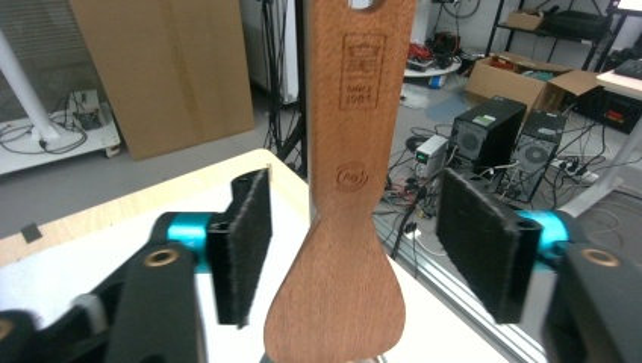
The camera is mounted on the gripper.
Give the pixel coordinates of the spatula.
352,227
